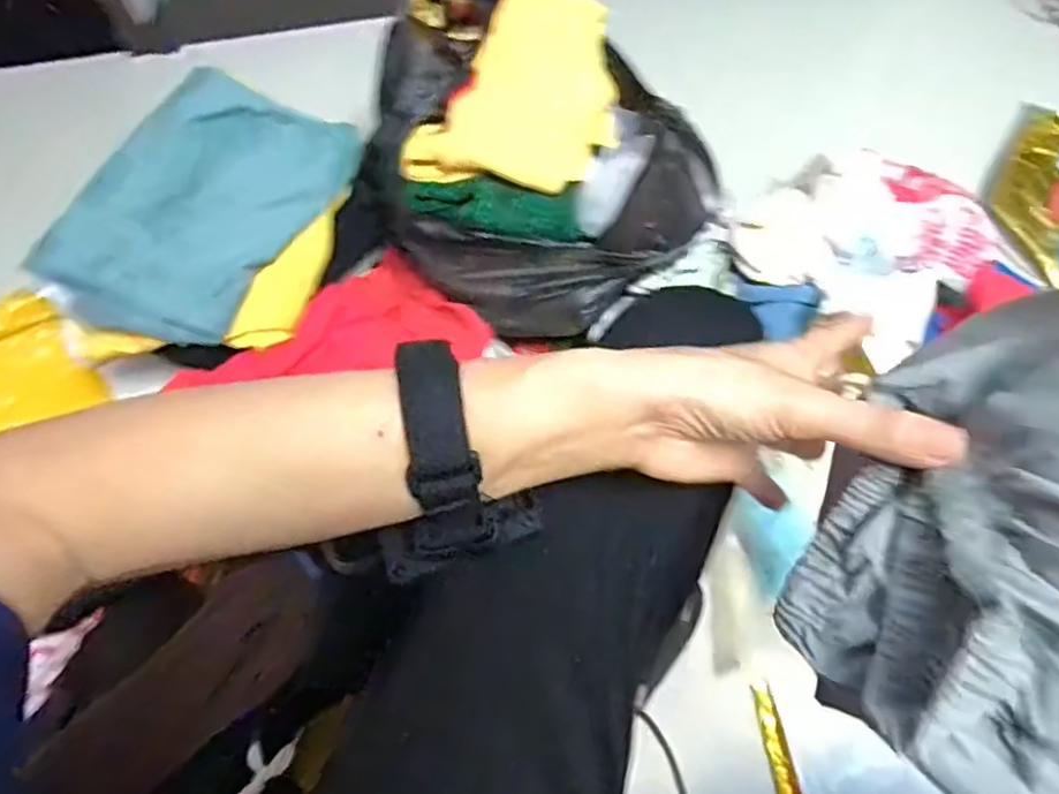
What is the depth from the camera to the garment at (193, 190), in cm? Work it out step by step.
Edges: (283, 105), (99, 329)
Real span parallel to the image plane ≈ 27.0 cm
Span in the image = sqrt((283 - 99)^2 + (329 - 105)^2) = 290 px
Focal length ≈ 710 px
Distance from the camera = focal length * real span / span in the image = 710 * 27.0 / 290 = 66.1 cm
